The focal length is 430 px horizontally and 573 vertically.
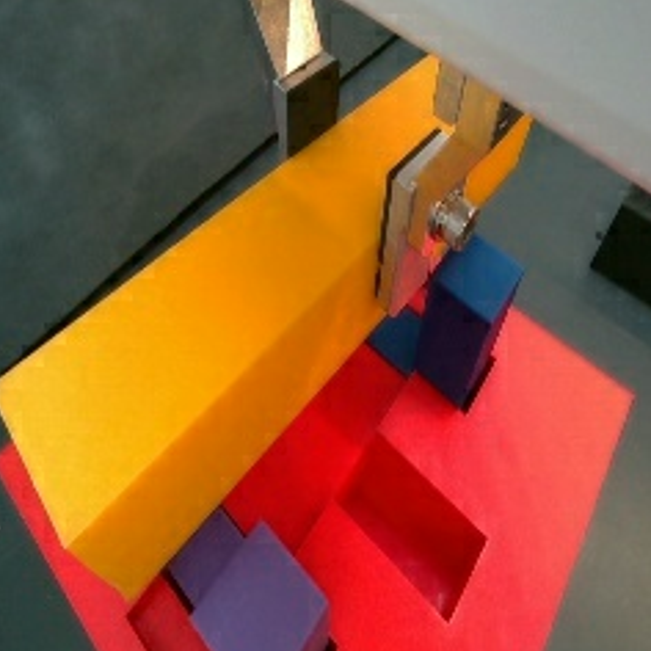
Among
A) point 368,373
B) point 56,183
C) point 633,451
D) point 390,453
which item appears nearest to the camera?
point 390,453

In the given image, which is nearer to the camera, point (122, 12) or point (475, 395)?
point (475, 395)

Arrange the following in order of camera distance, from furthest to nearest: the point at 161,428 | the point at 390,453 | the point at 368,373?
the point at 368,373 > the point at 390,453 > the point at 161,428

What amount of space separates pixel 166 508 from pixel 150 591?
11.2 centimetres

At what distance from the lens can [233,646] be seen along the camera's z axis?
0.123 m

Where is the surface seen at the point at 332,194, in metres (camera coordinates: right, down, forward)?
(0.002, -0.030, 0.130)

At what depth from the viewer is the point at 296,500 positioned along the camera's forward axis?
208 mm

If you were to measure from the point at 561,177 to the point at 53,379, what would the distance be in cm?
41.1

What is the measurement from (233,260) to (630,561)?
252mm

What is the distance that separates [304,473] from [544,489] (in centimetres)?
11.3

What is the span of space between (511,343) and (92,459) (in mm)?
213

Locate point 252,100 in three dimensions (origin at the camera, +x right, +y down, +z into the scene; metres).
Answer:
(-0.067, -0.155, 0.395)

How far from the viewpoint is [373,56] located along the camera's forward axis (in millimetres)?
483

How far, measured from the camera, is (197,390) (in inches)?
3.73

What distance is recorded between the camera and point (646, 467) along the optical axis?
0.260 m

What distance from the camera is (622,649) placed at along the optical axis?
21.6cm

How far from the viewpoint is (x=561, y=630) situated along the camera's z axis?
8.68 inches

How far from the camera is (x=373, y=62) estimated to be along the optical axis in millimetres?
477

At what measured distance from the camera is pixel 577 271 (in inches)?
13.10

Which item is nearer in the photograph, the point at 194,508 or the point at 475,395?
the point at 194,508

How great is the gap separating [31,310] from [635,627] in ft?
1.283

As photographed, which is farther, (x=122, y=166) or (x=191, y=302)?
(x=122, y=166)

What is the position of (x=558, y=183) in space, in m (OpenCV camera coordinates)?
(0.206, -0.094, 0.380)
